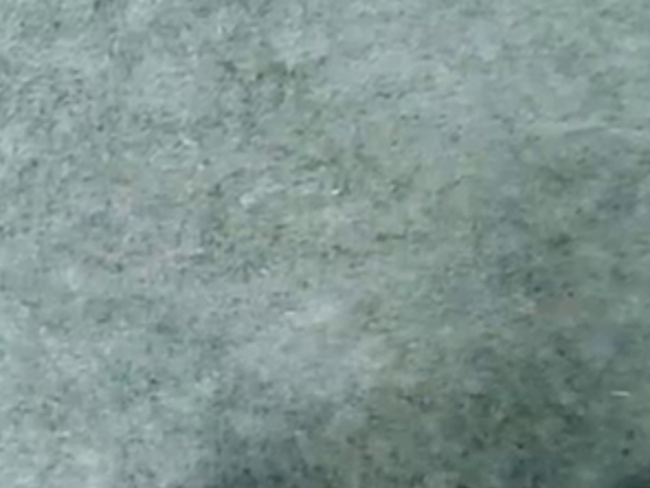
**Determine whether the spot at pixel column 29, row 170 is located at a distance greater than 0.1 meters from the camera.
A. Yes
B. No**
A. Yes

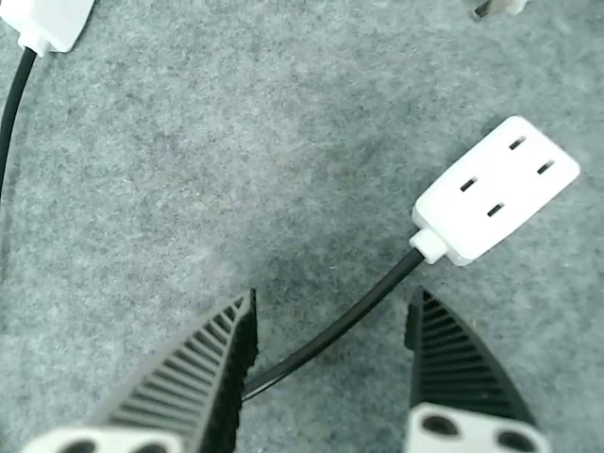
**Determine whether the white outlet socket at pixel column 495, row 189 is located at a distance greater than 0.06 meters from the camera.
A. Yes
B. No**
A. Yes

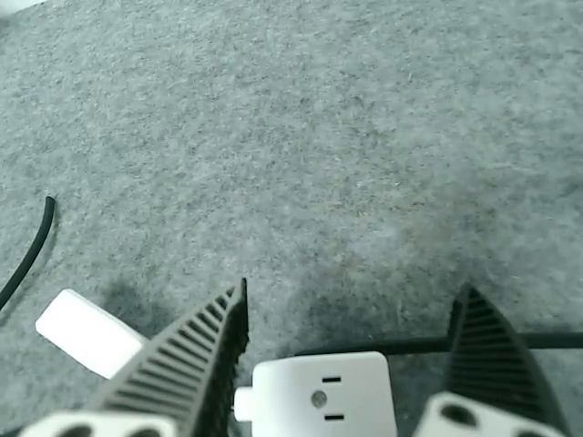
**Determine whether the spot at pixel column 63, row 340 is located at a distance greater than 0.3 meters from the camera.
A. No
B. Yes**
A. No

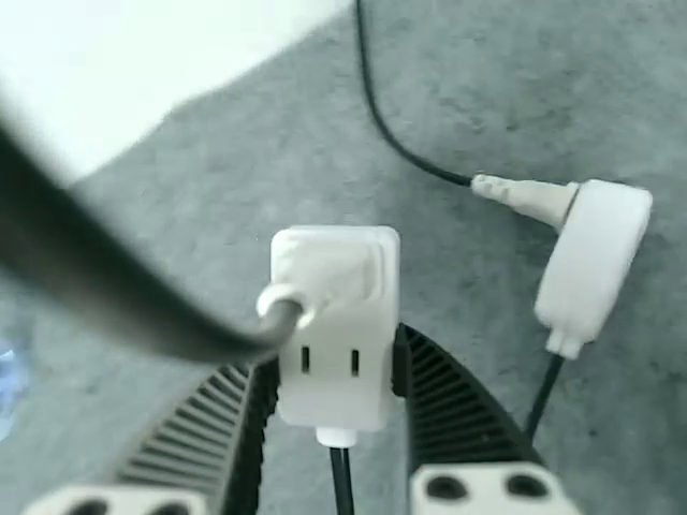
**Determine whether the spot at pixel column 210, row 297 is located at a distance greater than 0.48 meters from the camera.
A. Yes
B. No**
B. No

